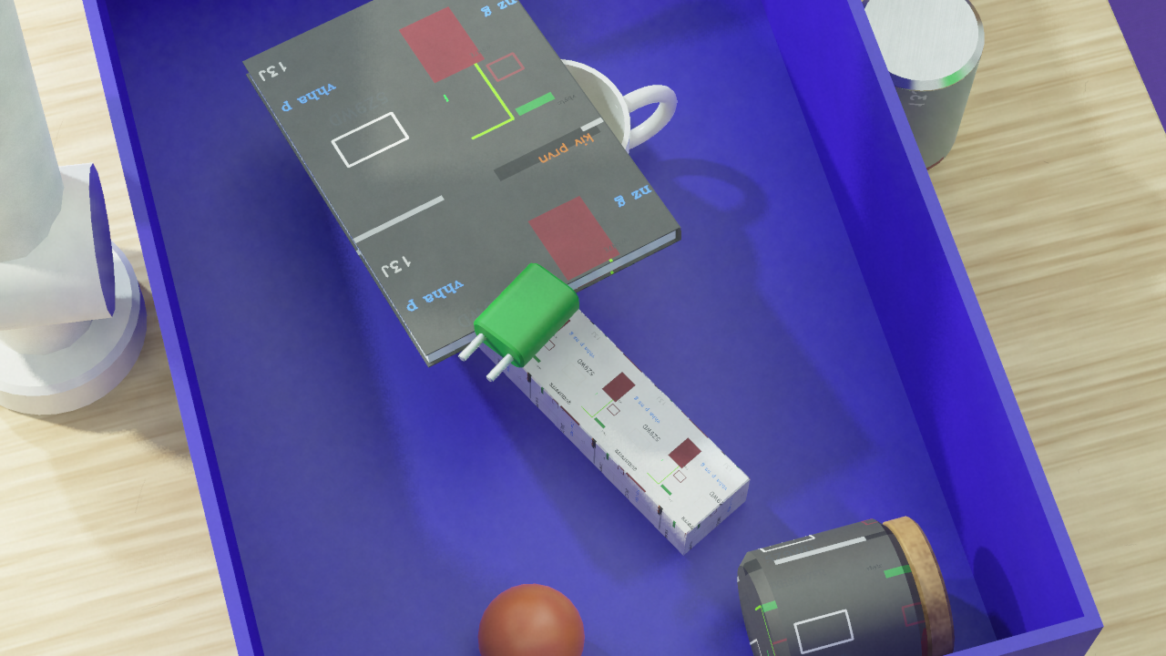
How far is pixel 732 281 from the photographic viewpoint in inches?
57.30

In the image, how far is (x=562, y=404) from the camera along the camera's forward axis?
1384 millimetres

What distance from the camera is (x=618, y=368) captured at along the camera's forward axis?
54.85 inches

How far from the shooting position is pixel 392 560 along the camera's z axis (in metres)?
1.382

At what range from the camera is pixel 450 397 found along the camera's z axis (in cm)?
142.3

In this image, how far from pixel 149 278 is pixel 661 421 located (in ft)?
0.971

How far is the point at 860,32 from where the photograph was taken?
4.371ft

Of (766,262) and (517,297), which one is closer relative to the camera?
(517,297)

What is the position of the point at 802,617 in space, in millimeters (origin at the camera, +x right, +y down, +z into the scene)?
(112, 148, 1282)

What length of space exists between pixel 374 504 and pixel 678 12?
365mm

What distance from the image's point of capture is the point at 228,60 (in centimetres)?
151.2

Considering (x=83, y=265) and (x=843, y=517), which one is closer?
(x=83, y=265)

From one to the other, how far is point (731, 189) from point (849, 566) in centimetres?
28.2

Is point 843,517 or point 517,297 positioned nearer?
point 517,297

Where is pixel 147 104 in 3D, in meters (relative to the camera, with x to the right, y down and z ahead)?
(-0.261, -0.134, 1.499)

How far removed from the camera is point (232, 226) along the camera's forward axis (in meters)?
1.466

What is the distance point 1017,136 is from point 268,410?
1.557 ft
